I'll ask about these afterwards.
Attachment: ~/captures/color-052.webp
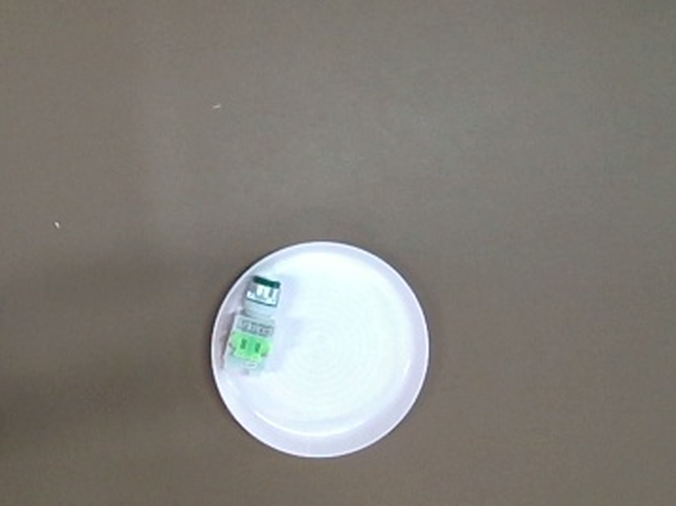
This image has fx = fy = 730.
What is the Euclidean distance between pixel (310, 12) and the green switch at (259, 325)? 0.268 meters
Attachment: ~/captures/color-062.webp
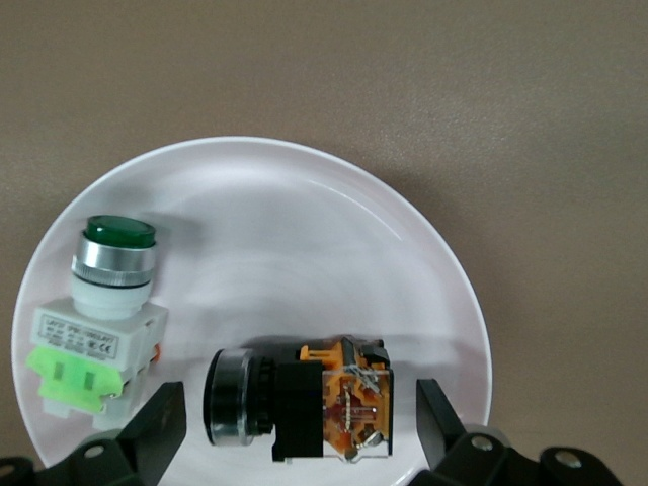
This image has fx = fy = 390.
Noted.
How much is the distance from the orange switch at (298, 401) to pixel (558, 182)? 0.127 meters
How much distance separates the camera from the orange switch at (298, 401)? 0.138 meters
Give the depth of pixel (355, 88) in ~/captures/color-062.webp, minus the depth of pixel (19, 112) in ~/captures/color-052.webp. -0.444 meters
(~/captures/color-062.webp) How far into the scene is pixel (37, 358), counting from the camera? 0.141 meters
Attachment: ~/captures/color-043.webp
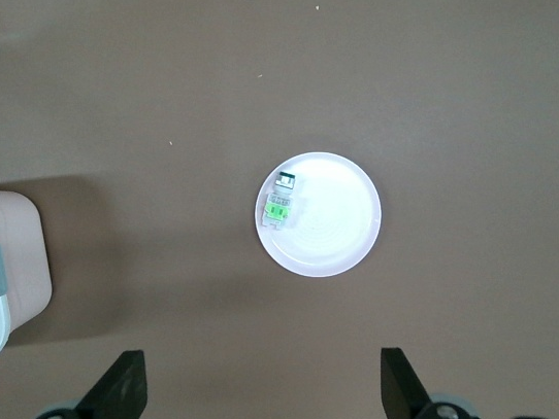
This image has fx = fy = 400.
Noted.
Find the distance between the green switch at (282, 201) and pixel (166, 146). 0.197 meters
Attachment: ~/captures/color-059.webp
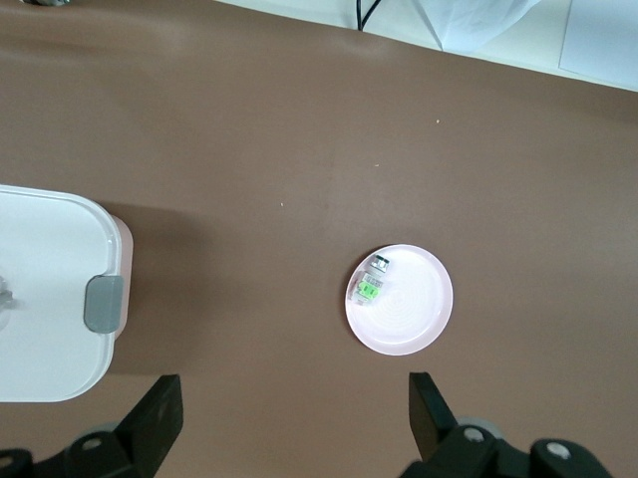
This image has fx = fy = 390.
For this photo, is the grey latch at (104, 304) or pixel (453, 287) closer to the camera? The grey latch at (104, 304)
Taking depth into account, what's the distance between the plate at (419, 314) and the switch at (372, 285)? 0.111 meters
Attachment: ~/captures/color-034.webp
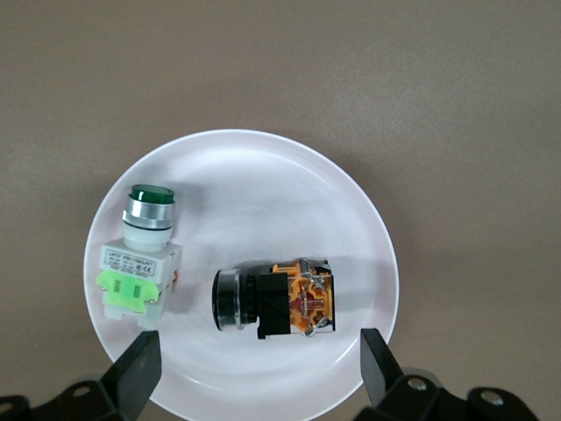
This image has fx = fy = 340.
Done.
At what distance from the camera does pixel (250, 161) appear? 0.198 meters
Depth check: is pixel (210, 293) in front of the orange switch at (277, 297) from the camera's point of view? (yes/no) No
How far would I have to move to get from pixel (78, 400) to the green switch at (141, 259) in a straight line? 0.094 meters
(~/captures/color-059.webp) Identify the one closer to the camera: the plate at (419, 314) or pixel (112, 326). Pixel (112, 326)
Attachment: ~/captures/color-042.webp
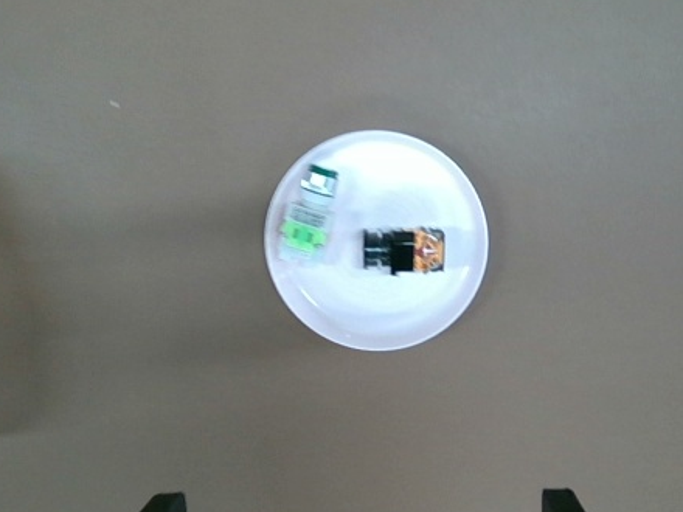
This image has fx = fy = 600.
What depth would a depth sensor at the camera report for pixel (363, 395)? 0.543 meters
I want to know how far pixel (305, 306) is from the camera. 0.526 meters
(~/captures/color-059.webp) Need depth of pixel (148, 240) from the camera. 0.586 meters
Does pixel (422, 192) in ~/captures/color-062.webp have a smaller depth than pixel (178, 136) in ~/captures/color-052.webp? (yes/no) Yes
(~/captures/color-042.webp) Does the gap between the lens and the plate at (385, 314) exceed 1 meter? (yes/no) No
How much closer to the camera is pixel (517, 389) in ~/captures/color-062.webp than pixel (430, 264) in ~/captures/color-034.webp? 0.043 meters
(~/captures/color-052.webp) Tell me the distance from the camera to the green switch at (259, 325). 0.600 meters
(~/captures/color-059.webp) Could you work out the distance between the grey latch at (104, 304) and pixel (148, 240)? 0.169 meters
